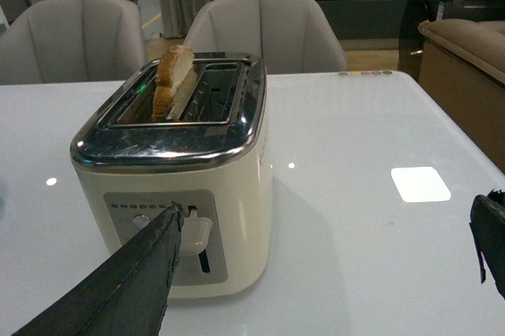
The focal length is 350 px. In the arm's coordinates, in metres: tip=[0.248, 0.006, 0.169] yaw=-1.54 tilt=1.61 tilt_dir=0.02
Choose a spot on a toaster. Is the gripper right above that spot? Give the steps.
Toaster: pixel (203, 161)
Where the gripper would land: below the image
Error right in the image: about -0.068 m
Error up in the image: about 0.135 m
Image right, in the arm's axes = (cos(yaw), sin(yaw)) = (cos(-1.54), sin(-1.54)) = (0.031, -1.000)
Image up, in the arm's axes = (-sin(yaw), cos(yaw)) = (1.000, 0.031)
Move = error right * image right + error up * image up = -0.068 * (0.031, -1.000) + 0.135 * (1.000, 0.031) = (0.133, 0.072) m
New position = tip + move = (0.248, 0.006) + (0.133, 0.072) = (0.381, 0.078) m
Length of the move = sqrt(0.133^2 + 0.072^2) = 0.151 m
Lined up (within 0.02 m)? 0.151 >= 0.02, so no
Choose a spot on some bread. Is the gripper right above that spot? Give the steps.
Bread: pixel (175, 76)
Where the gripper would land: below the image
Error right in the image: about -0.114 m
Error up in the image: about 0.248 m
Image right, in the arm's axes = (cos(yaw), sin(yaw)) = (cos(-1.54), sin(-1.54)) = (0.031, -1.000)
Image up, in the arm's axes = (-sin(yaw), cos(yaw)) = (1.000, 0.031)
Move = error right * image right + error up * image up = -0.114 * (0.031, -1.000) + 0.248 * (1.000, 0.031) = (0.244, 0.122) m
New position = tip + move = (0.248, 0.006) + (0.244, 0.122) = (0.492, 0.128) m
Length of the move = sqrt(0.244^2 + 0.122^2) = 0.273 m
Lined up (within 0.02 m)? 0.273 >= 0.02, so no
